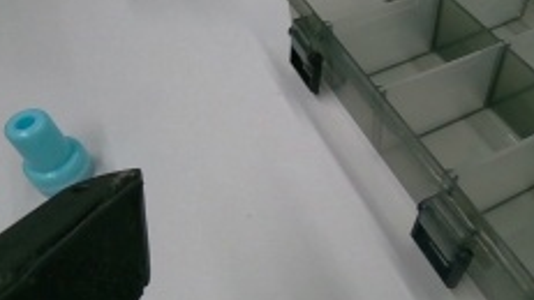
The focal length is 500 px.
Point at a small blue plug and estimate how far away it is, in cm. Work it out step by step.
Position in the image: (58, 165)
Opposite edges: (25, 172), (62, 134)
Size in the image = sqrt((62 - 25)**2 + (172 - 134)**2) = 53 px
Real size ~ 2.3 cm
Depth = focal length * real size / size in the image = 500 * 2.3 / 53 = 21.7 cm
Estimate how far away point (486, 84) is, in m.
0.237
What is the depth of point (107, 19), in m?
0.307
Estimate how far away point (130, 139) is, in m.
0.246
